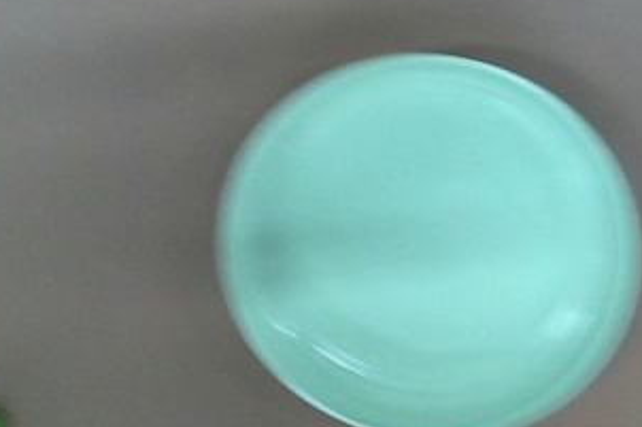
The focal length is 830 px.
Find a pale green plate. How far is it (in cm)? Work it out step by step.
Pixel: (430, 226)
Edge pixels: (217, 248), (640, 248)
Apparent span = 640 - 217 = 423 px
Actual span: about 20.3 cm
Distance from the camera = focal length * actual span / apparent span = 830 * 20.3 / 423 = 39.8 cm
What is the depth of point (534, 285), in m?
0.417
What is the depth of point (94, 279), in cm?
44.4
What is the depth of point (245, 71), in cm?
40.5
